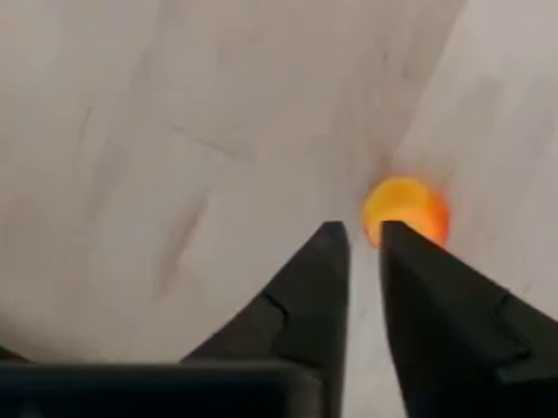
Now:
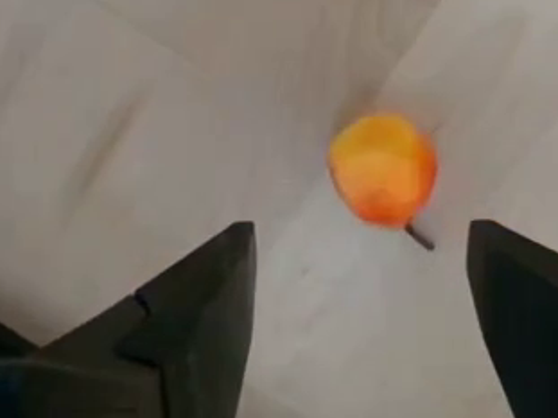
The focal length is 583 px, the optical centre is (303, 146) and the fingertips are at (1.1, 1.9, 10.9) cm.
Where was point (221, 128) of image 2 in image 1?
[272, 208]
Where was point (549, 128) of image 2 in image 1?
[537, 166]
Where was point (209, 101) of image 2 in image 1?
[259, 188]
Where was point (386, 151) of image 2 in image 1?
[405, 206]
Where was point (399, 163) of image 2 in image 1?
[417, 214]
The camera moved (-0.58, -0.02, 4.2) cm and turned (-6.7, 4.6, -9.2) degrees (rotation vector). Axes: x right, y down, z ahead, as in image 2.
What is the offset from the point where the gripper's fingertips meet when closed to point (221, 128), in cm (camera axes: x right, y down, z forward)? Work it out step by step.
Same point in image 1: (272, 208)
Lens distortion: small
Corrected for the turn = (272, 208) rotated by (6.7, -4.6, 9.2) degrees = (221, 131)
Parallax in y = 131 - 128 = 3 px, too small to triangulate
Depth ≈ 18.4 cm
Right of the camera = (x - centre x) · depth / focal length = (221 - 303) · 18.4 / 583 = -2.6 cm
Down from the camera = (y - centre y) · depth / focal length = (128 - 146) · 18.4 / 583 = -0.6 cm
From the fingertips = (right, down, depth) - fingertips = (-2.6, -0.6, 18.4) - (1.1, 1.9, 10.9) = (-3.7, -2.5, 7.5) cm
Between the fingers? no
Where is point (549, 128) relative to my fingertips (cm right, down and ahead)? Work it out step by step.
Same point in image 1: (537, 166)
Lens distortion: small
Corrected for the turn = (537, 166) rotated by (6.7, -4.6, 9.2) degrees = (484, 131)
Parallax in x = 484 - 549 = -65 px
Pixels from centre = 484 - 303 = 181 px
Depth = (focal length · move right - pixels from centre · move ahead) / parallax = (583 · (-0.58) - 181 · 4.2) / (-65) = (-338.14 - 760.2) / (-65) = -1098.34 / (-65) = 16.9 cm
Right of the camera = (x - centre x) · depth / focal length = (549 - 303) · 16.9 / 583 = 7.1 cm
Down from the camera = (y - centre y) · depth / focal length = (128 - 146) · 16.9 / 583 = -0.5 cm
From the fingertips = (right, down, depth) - fingertips = (7.1, -0.5, 16.9) - (1.1, 1.9, 10.9) = (6.0, -2.4, 6.0) cm
Between the fingers? no
